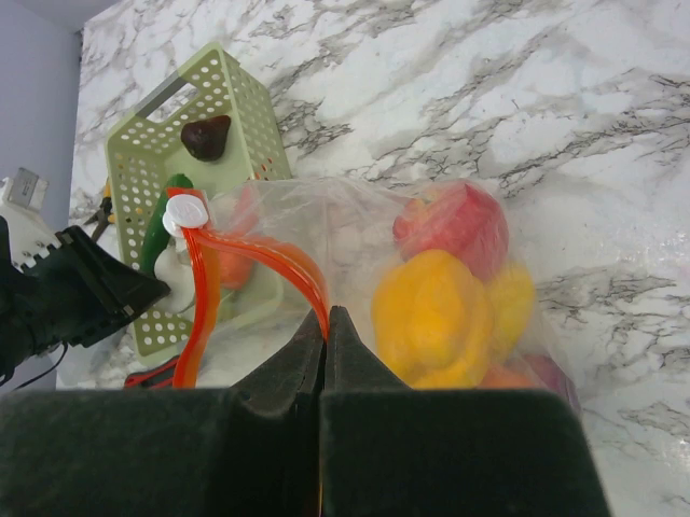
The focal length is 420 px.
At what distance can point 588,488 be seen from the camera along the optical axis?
0.029 meters

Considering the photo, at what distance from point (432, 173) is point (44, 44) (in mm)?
776

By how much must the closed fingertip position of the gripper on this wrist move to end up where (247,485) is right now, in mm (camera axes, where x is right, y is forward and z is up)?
(-4, -106, -3)

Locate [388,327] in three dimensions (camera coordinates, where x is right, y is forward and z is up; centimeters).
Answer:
(2.3, 24.3, -3.9)

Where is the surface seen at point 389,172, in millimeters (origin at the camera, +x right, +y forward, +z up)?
(41, 414, 86)

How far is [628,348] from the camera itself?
30.3cm

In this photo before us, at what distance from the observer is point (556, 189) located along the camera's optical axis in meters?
0.338

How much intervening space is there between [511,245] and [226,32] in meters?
0.462

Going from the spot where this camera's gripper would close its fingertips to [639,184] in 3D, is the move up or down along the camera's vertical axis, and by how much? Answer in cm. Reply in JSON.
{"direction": "up", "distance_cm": 7.6}

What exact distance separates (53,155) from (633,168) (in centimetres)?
85.9

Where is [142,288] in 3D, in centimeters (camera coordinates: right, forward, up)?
(-20.2, 41.6, -2.7)

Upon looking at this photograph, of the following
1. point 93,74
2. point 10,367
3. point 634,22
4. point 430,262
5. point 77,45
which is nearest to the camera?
point 430,262

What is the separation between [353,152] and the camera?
0.437 metres

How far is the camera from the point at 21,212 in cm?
33.8

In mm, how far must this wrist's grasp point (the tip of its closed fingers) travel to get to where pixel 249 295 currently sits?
316

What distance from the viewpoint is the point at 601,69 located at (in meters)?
0.330

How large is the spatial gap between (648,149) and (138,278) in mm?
451

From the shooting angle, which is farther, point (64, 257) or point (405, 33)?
point (405, 33)

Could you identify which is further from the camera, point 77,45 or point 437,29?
point 77,45

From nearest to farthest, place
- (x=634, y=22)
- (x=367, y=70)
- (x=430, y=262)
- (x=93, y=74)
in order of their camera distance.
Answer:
(x=430, y=262)
(x=634, y=22)
(x=367, y=70)
(x=93, y=74)

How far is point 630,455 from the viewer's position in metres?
0.296

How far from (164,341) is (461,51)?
42.2 cm

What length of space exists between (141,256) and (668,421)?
496 mm

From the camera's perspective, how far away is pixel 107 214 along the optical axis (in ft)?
2.066

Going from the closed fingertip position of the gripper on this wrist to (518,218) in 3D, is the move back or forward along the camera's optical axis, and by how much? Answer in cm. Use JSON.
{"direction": "forward", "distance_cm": 20.2}

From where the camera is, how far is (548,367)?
307 millimetres

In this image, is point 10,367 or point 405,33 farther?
point 405,33
